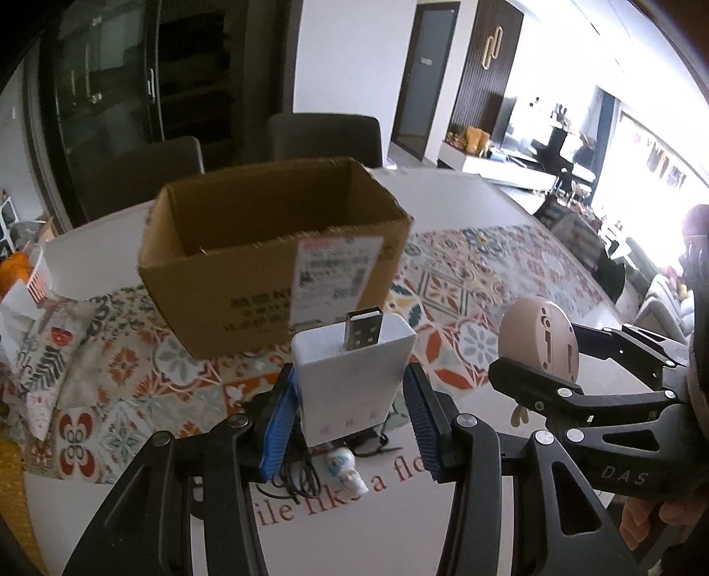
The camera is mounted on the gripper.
Operator: Compare the surface at (x=294, y=109) with the surface at (x=146, y=254): which one is closer to the camera?
Robot: The surface at (x=146, y=254).
Operator: Can you tell me whether the surface at (x=436, y=112) or the surface at (x=422, y=397) is closer to the camera?
Robot: The surface at (x=422, y=397).
Operator: If I'm looking through this camera, how far away is the surface at (x=413, y=469)?
Robot: 0.231 m.
Operator: How far into the scene is the surface at (x=418, y=237), counting from the camera?
Robot: 0.482 m.
Operator: Say how far the surface at (x=413, y=469) is from the surface at (x=146, y=254).
Robot: 0.315 m.
Operator: Judge whether the surface at (x=458, y=139) lies more than 4 m away from the camera.
Robot: No.
